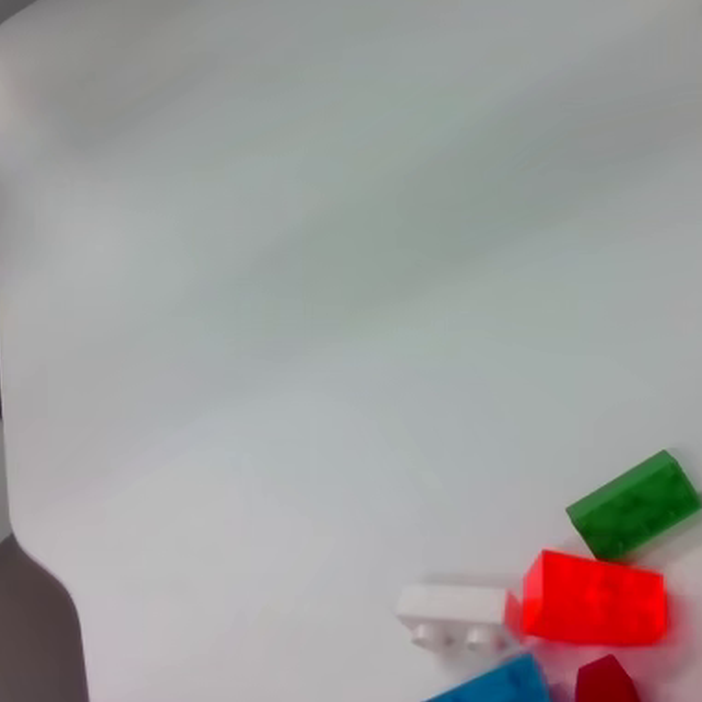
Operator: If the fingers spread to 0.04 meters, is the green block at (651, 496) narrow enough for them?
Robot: yes
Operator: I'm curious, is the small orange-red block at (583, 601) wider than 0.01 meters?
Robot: yes
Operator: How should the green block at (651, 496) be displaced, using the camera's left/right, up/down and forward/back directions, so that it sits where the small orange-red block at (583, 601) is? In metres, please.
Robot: left: 0.02, down: 0.02 and back: 0.02
